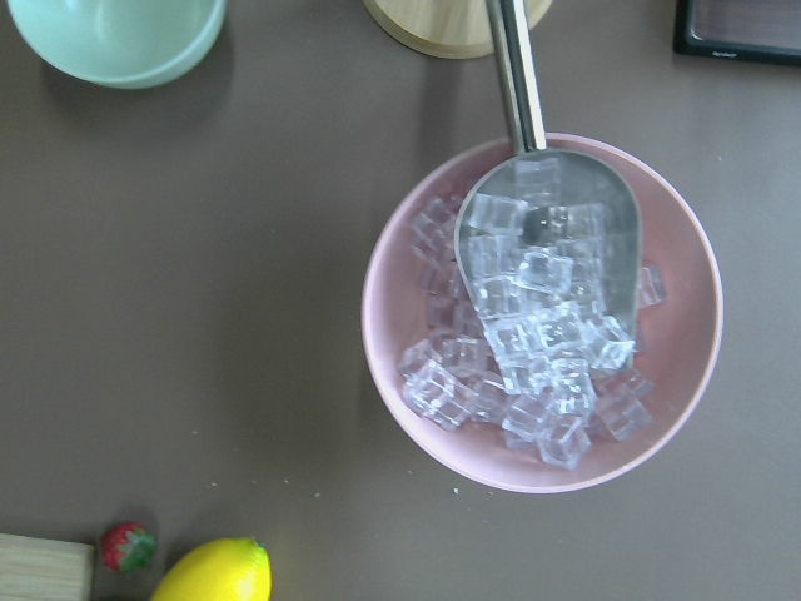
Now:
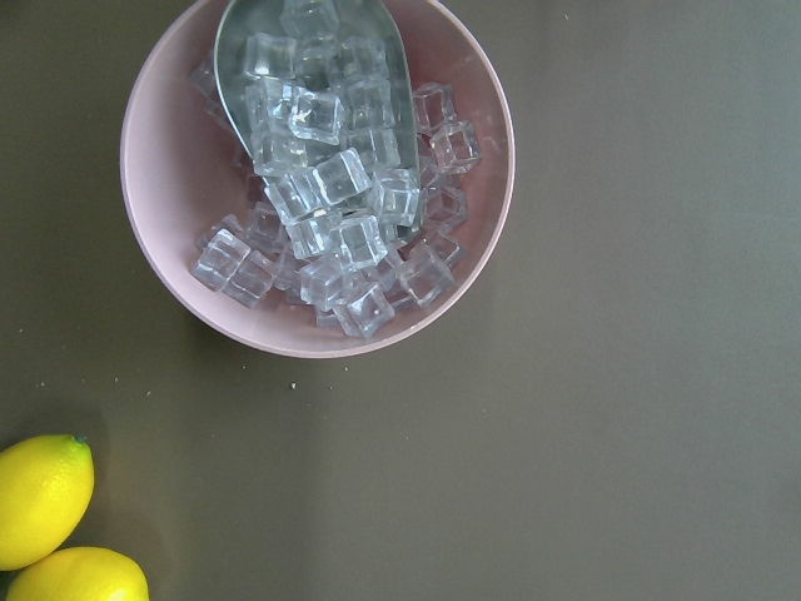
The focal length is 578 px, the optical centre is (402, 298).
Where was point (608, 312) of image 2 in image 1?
[746, 427]
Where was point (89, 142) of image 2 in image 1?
[269, 253]
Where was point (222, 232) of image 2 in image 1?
[431, 363]
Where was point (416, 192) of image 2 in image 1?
[631, 343]
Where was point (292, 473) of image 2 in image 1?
[452, 573]
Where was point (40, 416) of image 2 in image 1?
[210, 515]
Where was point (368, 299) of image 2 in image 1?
[572, 434]
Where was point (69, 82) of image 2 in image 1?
[251, 195]
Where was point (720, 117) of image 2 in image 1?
out of view
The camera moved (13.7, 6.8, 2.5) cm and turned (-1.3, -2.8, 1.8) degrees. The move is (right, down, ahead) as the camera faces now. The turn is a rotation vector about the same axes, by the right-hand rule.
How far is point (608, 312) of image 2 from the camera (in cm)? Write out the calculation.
Same point in image 1: (746, 427)
Lens distortion: small
Corrected for the turn = (746, 427) rotated by (1.3, 2.8, -1.8) degrees = (788, 406)
Disparity in x = 788 - 608 = 180 px
Pixels from centre = 788 - 402 = 386 px
Depth = (focal length * move right - pixels from centre * move ahead) / disparity = (578 * 13.7 - 386 * 2.5) / 180 = (7918.6 - 965) / 180 = 6953.6 / 180 = 38.6 cm
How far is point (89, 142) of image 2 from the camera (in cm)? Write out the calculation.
Same point in image 1: (269, 253)
Lens distortion: small
Corrected for the turn = (269, 253) rotated by (1.3, 2.8, -1.8) degrees = (297, 244)
Disparity in x = 297 - 89 = 208 px
Pixels from centre = 297 - 402 = -105 px
Depth = (focal length * move right - pixels from centre * move ahead) / disparity = (578 * 13.7 - (-105) * 2.5) / 208 = (7918.6 - (-262.5)) / 208 = 8181.1 / 208 = 39.3 cm
